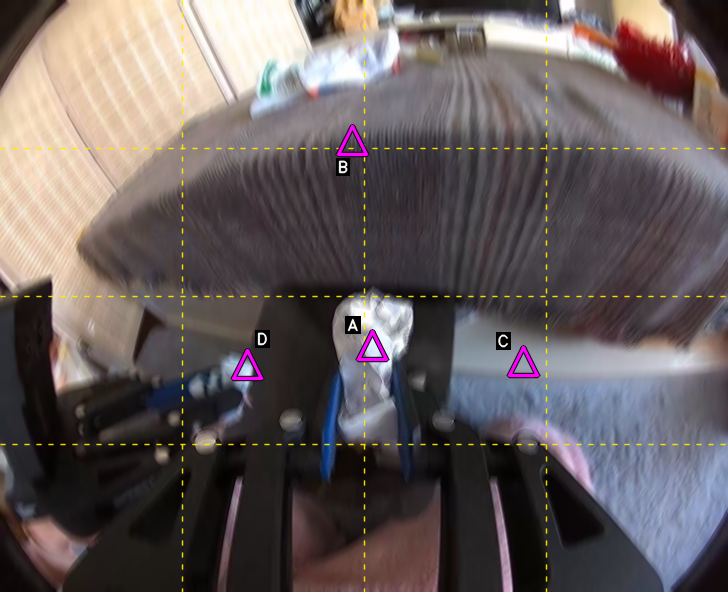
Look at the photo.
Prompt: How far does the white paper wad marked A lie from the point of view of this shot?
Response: 11.7 centimetres.

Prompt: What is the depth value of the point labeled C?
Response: 35.4 centimetres.

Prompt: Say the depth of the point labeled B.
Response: 12.4 centimetres.

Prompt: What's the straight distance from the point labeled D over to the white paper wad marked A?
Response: 9.9 centimetres.

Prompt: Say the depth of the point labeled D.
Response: 17.1 centimetres.

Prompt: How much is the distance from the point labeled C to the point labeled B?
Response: 37.1 centimetres.

